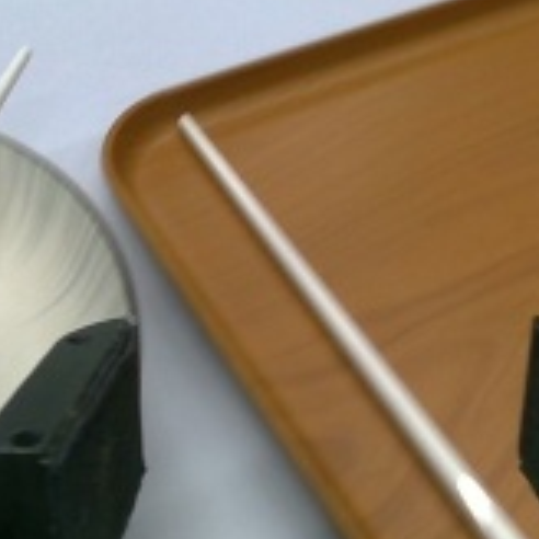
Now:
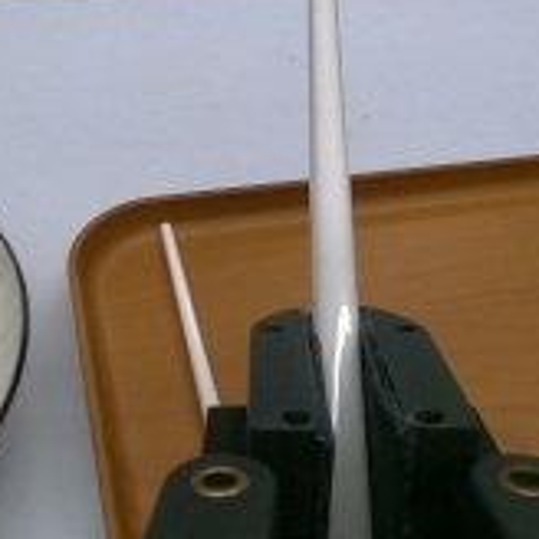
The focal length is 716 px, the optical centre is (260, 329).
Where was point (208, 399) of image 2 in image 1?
[309, 285]
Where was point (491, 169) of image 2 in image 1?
out of view
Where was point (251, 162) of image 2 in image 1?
[239, 38]
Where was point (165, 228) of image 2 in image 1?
[186, 121]
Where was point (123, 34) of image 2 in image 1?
out of view
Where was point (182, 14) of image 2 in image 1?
out of view
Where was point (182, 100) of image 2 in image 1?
out of view
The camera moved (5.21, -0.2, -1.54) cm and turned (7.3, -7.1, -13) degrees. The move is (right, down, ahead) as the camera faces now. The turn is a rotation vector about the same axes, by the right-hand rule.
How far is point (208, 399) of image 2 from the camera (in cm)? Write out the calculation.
Match in image 1: (309, 285)
Lens distortion: small
Corrected for the turn = (309, 285) rotated by (-7.3, 7.1, 13) degrees = (397, 398)
Parallax in x = 397 - 208 = 189 px
Pixels from centre = 397 - 260 = 137 px
Depth = (focal length * move right - pixels from centre * move ahead) / parallax = (716 * 5.21 - 137 * (-1.54)) / 189 = (3730.36 - (-210.98)) / 189 = 3941.34 / 189 = 20.9 cm
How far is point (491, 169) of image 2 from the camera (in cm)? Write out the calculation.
Match in image 1: out of view, so can't triangulate
Depth ~ 29.5 cm
